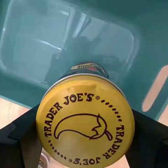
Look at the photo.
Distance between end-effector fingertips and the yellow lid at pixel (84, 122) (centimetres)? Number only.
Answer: 4.1
